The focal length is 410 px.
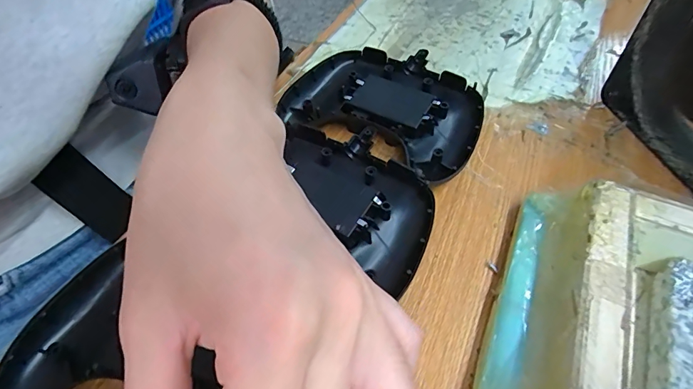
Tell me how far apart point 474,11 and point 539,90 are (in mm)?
118

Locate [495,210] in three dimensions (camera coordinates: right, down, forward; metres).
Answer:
(0.084, 0.009, 0.229)

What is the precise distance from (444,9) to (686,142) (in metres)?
0.21

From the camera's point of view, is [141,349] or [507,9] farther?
[507,9]

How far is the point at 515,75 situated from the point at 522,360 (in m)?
0.22

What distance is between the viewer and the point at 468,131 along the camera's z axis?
24.8cm

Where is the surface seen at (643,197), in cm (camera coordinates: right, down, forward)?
(13.3, 0.1, 18.2)

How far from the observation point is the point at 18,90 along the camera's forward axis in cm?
19.7

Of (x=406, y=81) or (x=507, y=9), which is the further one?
(x=507, y=9)

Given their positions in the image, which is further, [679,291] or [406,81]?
[406,81]

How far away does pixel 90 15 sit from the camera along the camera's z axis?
0.693 feet

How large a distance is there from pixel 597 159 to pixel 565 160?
1.9 cm

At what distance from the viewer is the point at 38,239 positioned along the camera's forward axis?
10.21 inches

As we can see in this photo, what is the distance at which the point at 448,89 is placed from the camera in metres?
0.28

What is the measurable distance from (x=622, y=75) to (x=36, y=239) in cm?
39.5

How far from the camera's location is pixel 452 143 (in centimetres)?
24.6

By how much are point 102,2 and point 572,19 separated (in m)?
0.36

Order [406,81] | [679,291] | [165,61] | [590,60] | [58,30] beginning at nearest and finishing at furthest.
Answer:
[679,291] < [58,30] < [165,61] < [406,81] < [590,60]

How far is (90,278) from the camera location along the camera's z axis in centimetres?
18.7

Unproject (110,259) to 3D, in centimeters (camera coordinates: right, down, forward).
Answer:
(-11.1, 3.1, 19.1)

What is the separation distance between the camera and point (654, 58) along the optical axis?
0.847ft

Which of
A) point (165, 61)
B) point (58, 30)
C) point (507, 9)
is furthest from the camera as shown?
point (507, 9)

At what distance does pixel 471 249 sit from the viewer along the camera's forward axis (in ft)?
0.70
